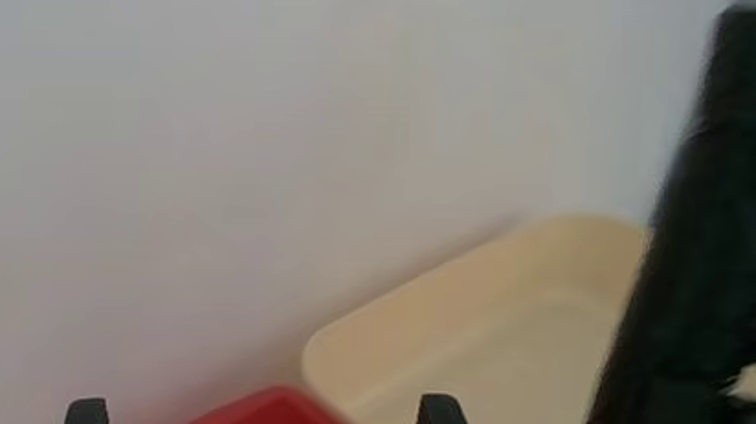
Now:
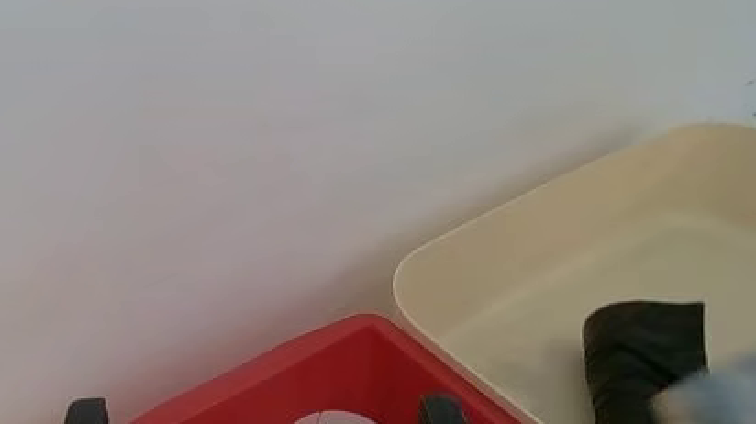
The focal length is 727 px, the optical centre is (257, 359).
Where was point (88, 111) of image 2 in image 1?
[32, 213]
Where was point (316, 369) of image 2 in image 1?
out of view
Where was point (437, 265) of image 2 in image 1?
[343, 341]
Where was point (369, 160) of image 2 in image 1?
[280, 250]
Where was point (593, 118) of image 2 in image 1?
[477, 211]
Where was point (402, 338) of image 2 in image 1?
[311, 408]
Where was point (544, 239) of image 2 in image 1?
[437, 317]
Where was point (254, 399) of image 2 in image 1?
out of view
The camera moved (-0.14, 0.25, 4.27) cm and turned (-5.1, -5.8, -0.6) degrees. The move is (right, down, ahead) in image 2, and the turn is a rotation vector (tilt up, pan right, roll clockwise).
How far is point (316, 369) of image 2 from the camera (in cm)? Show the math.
Same point in image 1: out of view, so can't triangulate
Depth by eye ≈ 37.5 cm
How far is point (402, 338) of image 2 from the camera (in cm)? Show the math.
Same point in image 1: (311, 408)
Lens distortion: small
Without the rotation = (311, 408) rotated by (5.1, 5.8, 0.6) degrees = (385, 344)
Disparity in x = 385 - 402 = -17 px
Pixels from centre = 385 - 257 = 128 px
Depth = (focal length * move right - pixels from centre * move ahead) / disparity = (727 * (-0.14) - 128 * 4.27) / (-17) = (-101.78 - 546.56) / (-17) = -648.34 / (-17) = 38.1 cm
